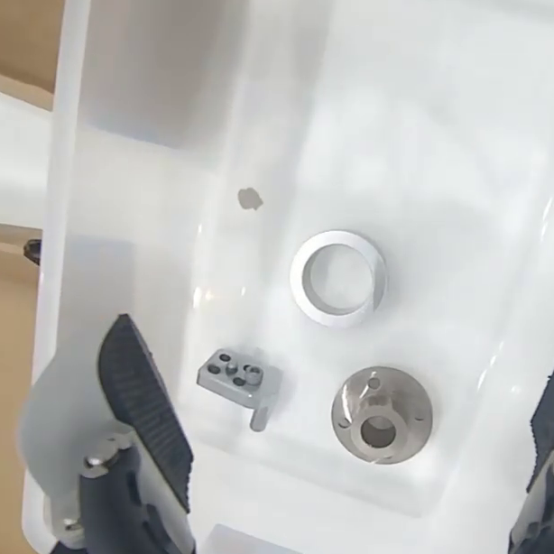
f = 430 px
If this photo were rotated 180 degrees, which side of the small drilled block at pixel (239,380) would the flanged hub be on: left or right? Answer in JSON. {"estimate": "left"}
Someone directly in front of the camera, looking back at it, wants to face the flanged hub. Should they turn left or right? Answer in JSON. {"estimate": "left"}
